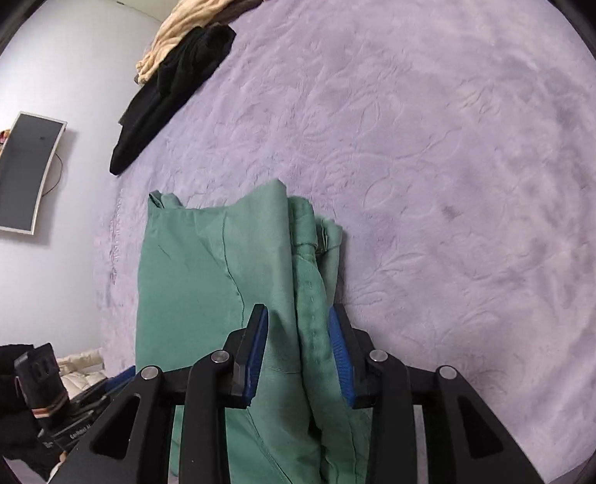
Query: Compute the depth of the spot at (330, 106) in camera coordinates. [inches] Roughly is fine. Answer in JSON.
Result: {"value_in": 7}
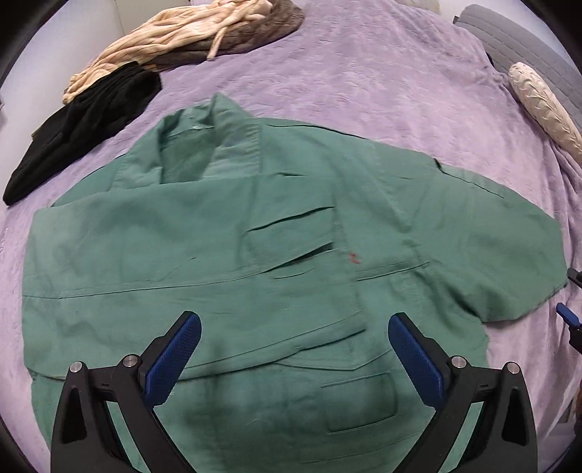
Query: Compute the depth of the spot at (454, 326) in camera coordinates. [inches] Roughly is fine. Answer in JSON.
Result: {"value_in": 5}
